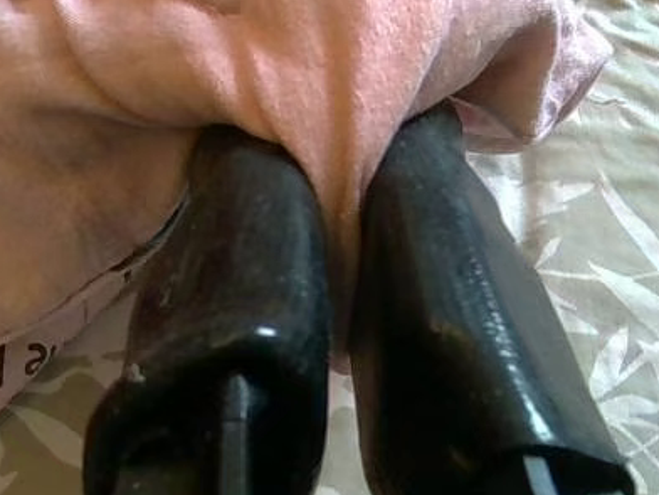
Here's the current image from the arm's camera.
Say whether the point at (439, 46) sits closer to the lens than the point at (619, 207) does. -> yes
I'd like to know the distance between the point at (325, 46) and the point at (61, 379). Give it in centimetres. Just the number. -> 26.4
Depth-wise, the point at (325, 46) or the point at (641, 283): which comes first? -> point at (325, 46)
